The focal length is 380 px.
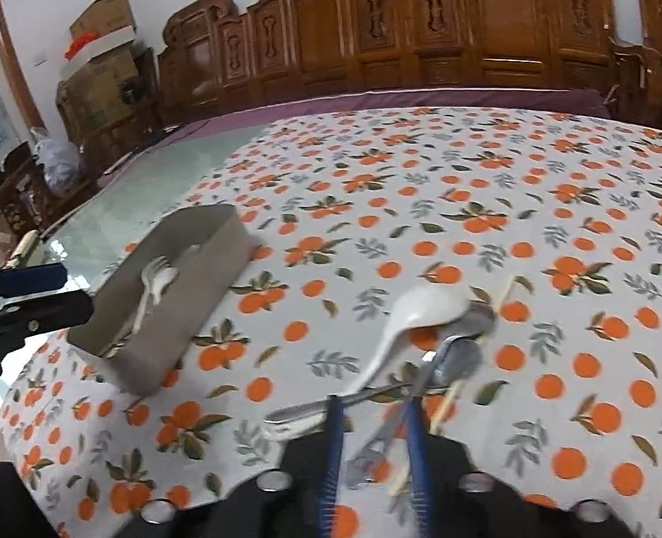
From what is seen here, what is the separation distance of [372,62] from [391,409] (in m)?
1.354

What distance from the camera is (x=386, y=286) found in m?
0.314

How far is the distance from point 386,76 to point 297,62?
1.315 feet

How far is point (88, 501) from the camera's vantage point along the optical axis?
0.221 metres

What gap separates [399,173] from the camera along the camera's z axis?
46.6 cm

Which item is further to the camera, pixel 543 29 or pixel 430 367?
pixel 543 29

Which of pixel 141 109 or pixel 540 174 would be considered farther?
pixel 141 109

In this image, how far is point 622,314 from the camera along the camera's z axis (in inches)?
8.76

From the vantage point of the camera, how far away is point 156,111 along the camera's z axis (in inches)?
74.82

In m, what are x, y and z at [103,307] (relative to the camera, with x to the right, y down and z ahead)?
(-0.248, 0.033, 0.358)

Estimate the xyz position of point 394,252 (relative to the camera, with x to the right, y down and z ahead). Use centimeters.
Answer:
(5.7, -1.5, 34.5)

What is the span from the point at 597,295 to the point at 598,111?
2.900 feet

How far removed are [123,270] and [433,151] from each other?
419 millimetres

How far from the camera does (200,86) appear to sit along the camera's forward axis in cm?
172.9

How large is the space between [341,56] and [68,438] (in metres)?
1.451

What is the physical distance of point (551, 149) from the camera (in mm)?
439

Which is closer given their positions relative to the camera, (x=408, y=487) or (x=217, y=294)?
(x=408, y=487)

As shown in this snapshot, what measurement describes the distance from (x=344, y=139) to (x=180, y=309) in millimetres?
413

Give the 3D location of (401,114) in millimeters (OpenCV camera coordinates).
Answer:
(123, -288, 655)

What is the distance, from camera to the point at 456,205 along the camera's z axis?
38.0 cm

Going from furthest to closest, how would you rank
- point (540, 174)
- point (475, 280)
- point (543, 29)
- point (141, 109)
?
point (141, 109)
point (543, 29)
point (540, 174)
point (475, 280)

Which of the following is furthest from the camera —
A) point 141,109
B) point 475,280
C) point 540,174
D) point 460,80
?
point 141,109

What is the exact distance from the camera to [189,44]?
163.3 cm
